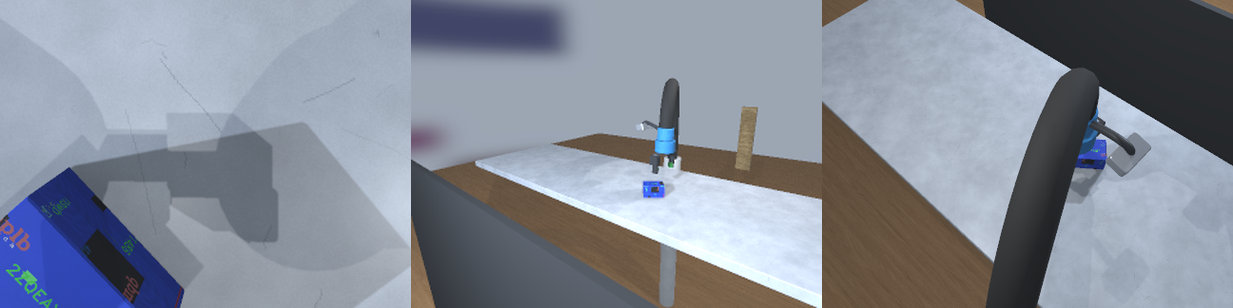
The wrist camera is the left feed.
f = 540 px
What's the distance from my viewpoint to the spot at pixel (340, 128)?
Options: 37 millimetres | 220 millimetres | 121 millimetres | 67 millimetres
220 millimetres
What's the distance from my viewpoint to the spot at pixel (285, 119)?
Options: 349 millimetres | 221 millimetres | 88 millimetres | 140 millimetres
221 millimetres
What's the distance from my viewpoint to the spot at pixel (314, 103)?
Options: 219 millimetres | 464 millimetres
219 millimetres
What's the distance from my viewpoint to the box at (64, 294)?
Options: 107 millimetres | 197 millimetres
197 millimetres
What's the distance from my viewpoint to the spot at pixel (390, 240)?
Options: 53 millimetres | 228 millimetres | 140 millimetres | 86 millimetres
228 millimetres
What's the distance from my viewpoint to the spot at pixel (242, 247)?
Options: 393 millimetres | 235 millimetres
235 millimetres
